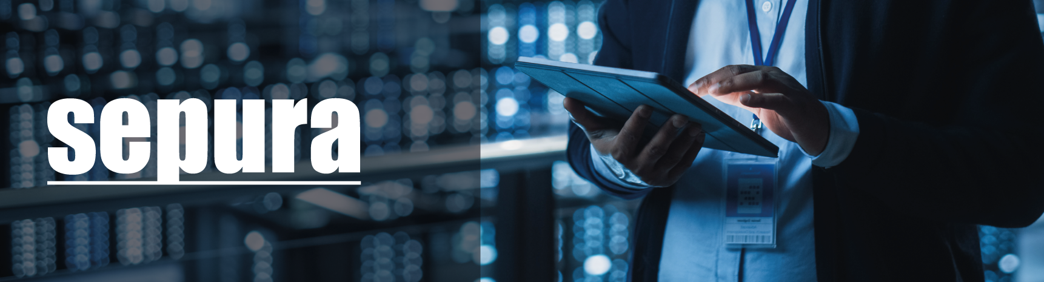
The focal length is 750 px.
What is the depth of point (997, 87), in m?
0.683
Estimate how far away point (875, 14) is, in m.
0.741
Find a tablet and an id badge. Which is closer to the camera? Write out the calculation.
Tablet: pixel (644, 92), depth ≈ 63.4 cm
Id badge: pixel (750, 202), depth ≈ 79.1 cm
Depths: 63.4 < 79.1
Closer to the camera: tablet
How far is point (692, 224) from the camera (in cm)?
83.3
